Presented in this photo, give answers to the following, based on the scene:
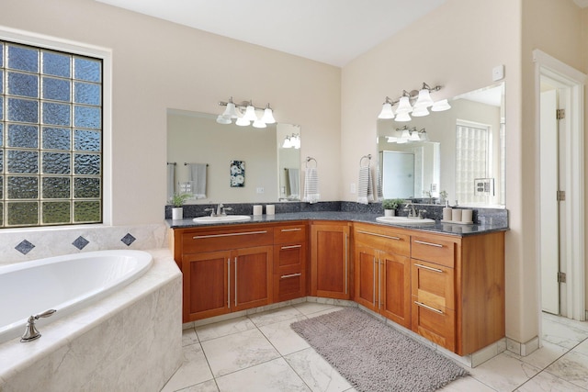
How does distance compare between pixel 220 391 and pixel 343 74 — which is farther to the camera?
pixel 343 74

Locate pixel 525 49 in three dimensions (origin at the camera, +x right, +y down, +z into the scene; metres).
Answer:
(1.57, -1.00, 1.96)

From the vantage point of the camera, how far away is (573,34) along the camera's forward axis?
7.78 feet

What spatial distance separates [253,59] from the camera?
10.00 feet

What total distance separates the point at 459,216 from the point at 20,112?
137 inches

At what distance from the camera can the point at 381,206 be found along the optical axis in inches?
118

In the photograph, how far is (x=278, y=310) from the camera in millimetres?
2674

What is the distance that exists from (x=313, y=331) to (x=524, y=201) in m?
1.77

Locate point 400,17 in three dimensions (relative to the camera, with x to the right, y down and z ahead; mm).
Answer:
(961, -1615, 2609)

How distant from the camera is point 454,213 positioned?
2.26 m

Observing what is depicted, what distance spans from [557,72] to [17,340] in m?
3.48

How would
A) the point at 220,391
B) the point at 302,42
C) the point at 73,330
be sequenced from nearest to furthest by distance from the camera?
the point at 73,330 → the point at 220,391 → the point at 302,42

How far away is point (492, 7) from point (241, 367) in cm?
303

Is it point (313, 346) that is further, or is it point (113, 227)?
point (113, 227)

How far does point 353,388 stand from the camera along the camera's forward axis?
162 cm

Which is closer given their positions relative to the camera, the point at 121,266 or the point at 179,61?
the point at 121,266

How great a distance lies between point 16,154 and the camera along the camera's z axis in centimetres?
222

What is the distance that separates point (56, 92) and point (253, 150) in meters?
1.71

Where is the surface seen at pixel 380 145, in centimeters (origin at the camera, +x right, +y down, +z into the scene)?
(92, -53, 304)

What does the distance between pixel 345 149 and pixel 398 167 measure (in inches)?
31.3

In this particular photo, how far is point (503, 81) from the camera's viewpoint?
2018 millimetres

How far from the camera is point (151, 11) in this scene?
2.50 m

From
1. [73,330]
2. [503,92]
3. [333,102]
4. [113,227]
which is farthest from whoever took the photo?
[333,102]
